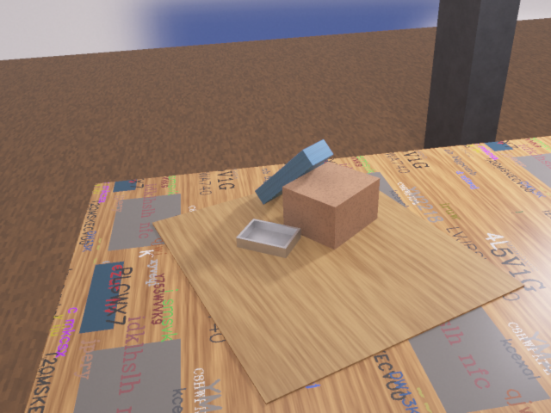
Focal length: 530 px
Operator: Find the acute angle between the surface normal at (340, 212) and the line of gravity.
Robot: 90°
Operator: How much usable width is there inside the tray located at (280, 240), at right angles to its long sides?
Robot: 5 cm
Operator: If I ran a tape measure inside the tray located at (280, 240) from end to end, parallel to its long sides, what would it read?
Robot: 7 cm
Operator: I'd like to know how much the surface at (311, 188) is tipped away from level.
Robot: 0°
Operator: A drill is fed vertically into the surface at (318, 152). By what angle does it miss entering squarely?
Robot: 46°
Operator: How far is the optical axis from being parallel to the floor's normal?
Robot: 60°
